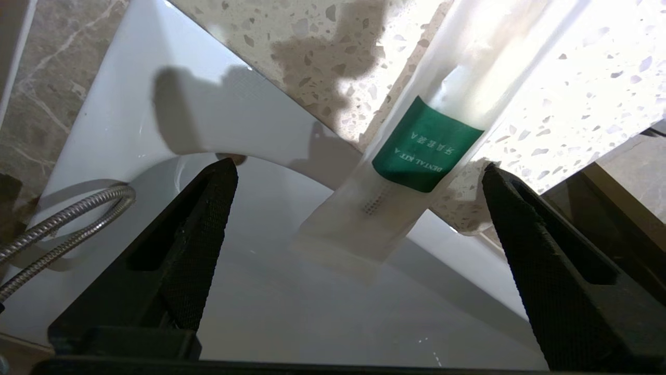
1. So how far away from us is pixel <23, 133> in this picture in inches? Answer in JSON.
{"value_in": 13.2}
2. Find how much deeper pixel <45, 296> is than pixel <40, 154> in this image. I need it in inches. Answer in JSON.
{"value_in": 3.9}
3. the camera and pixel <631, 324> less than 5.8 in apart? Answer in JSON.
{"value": true}
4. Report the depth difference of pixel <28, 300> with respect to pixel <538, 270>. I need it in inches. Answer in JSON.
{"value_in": 14.3}
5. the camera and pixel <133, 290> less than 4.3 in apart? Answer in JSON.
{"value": true}
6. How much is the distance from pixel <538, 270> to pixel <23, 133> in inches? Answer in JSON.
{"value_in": 17.6}
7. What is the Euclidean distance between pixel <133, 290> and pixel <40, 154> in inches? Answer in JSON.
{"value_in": 15.4}
